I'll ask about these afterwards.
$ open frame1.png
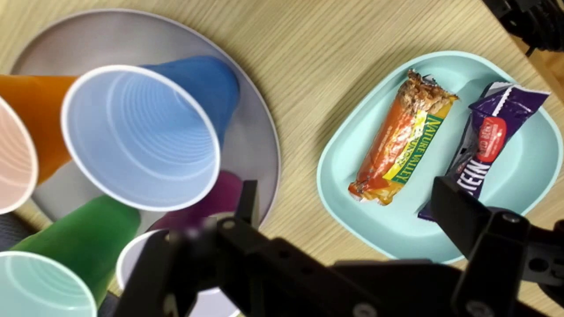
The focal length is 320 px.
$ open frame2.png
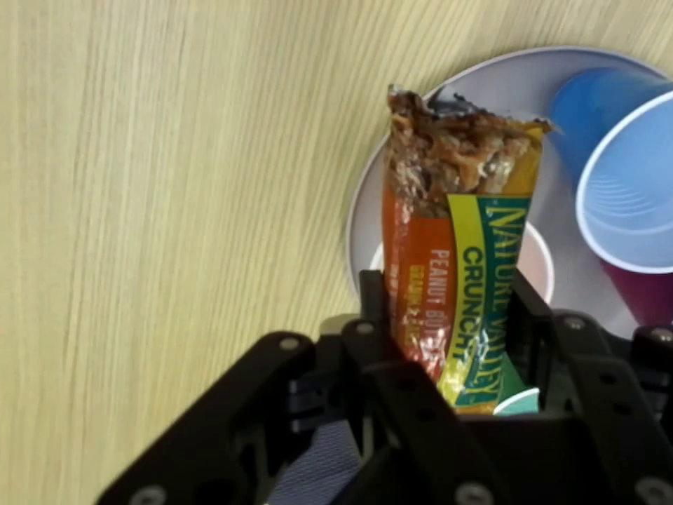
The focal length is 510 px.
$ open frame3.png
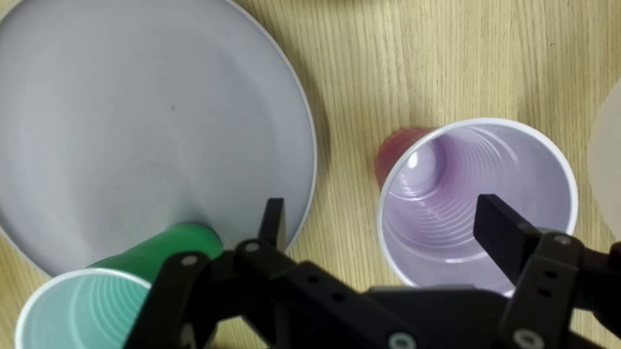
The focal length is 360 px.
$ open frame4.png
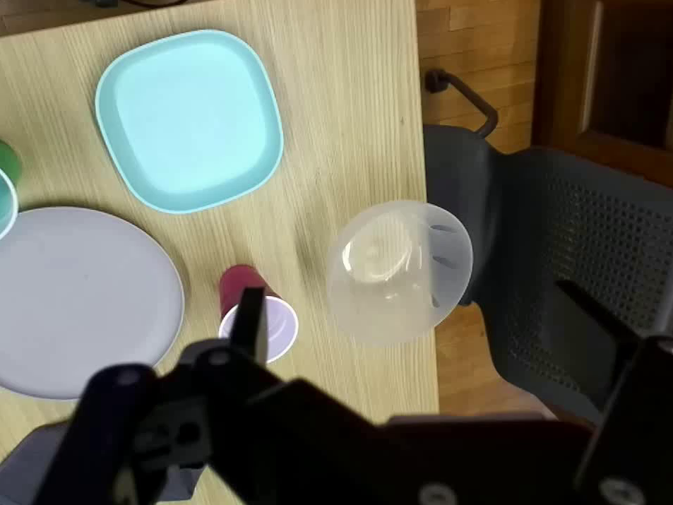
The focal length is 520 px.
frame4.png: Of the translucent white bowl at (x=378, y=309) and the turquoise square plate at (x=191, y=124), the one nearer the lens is the turquoise square plate.
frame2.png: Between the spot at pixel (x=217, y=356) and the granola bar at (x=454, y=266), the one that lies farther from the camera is the spot at pixel (x=217, y=356).
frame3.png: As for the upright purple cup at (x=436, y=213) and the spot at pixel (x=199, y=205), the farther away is the spot at pixel (x=199, y=205).
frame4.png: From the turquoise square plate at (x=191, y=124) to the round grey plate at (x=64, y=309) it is 27.6 centimetres.
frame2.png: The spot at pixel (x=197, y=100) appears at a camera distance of 35.3 centimetres.
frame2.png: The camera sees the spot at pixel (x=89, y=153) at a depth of 37.6 centimetres.
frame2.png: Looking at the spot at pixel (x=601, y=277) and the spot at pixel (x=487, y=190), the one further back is the spot at pixel (x=601, y=277).
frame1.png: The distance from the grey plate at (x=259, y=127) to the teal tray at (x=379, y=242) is 17.2 centimetres.
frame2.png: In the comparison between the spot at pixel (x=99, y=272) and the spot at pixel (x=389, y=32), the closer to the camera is the spot at pixel (x=389, y=32).
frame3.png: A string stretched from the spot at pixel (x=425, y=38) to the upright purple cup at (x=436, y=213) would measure 12.6 centimetres.
